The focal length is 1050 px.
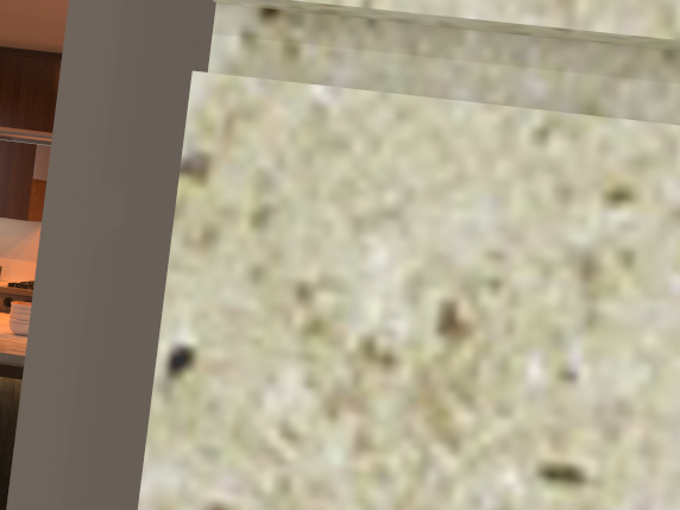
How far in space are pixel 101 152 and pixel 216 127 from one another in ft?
0.32

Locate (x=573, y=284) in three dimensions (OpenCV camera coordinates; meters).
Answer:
(0.05, 0.01, 0.24)

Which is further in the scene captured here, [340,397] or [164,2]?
[164,2]

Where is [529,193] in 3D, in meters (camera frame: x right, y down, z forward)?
(0.04, -0.01, 0.24)

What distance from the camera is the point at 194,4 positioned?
1.09 ft

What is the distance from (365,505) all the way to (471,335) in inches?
1.8

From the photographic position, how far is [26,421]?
0.34m

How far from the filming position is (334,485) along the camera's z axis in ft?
0.81

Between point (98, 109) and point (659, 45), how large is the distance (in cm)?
18

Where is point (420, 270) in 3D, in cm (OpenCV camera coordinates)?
(2, 0, 24)

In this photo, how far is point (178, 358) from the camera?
25cm

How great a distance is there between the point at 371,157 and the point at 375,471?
73mm

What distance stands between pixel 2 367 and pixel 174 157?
14.4 ft

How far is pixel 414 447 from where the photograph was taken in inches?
9.7

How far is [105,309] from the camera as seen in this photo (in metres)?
0.34

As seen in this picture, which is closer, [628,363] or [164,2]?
[628,363]

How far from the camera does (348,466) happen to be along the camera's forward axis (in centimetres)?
25

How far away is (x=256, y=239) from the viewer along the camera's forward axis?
25cm

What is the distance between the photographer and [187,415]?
0.83 ft

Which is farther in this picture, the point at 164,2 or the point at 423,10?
the point at 164,2

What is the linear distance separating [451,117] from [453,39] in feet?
0.08
